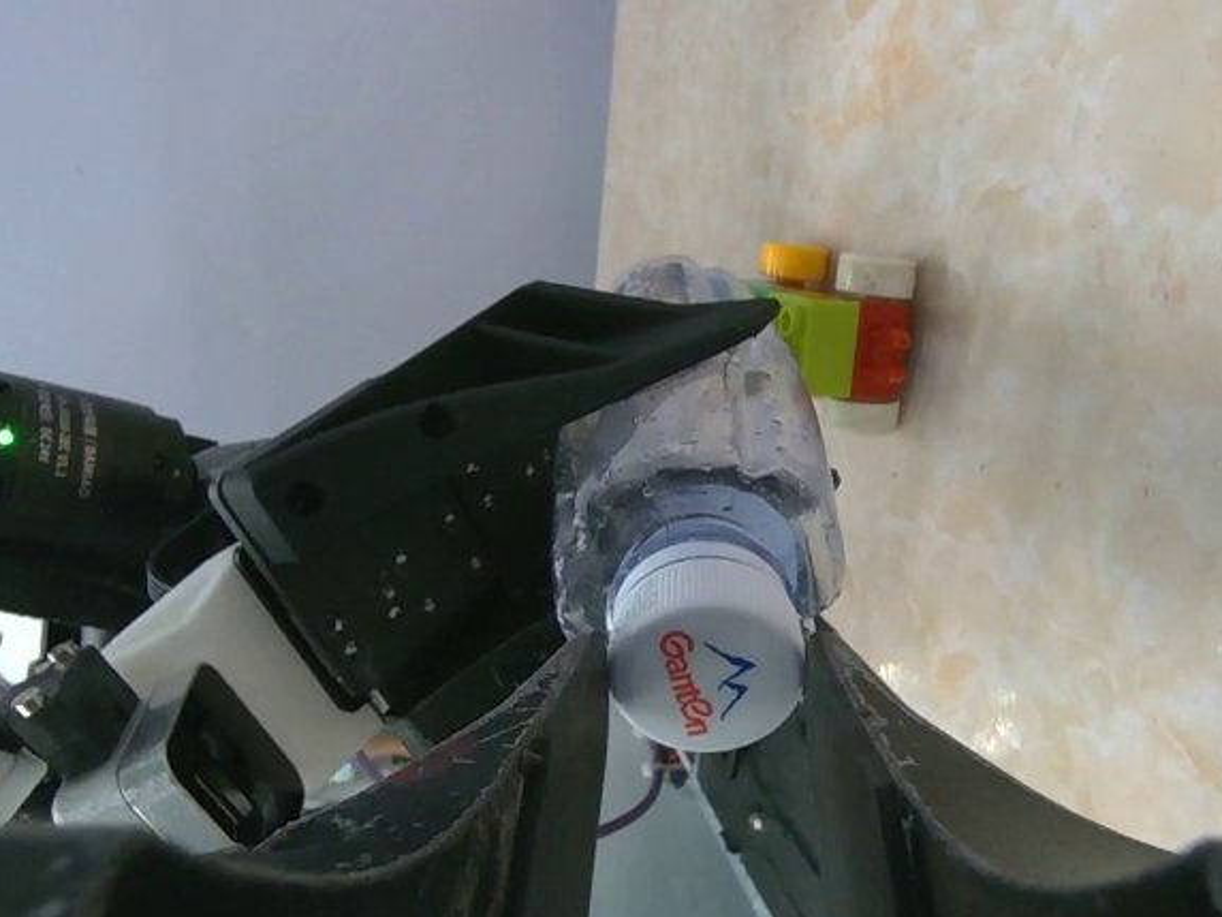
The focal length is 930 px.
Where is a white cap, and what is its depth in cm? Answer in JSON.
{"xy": [703, 620], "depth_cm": 13.9}
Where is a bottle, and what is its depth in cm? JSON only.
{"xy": [697, 554], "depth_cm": 14.9}
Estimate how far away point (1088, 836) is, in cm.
7.2
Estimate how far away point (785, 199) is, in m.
0.410
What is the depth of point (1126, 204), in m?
0.238
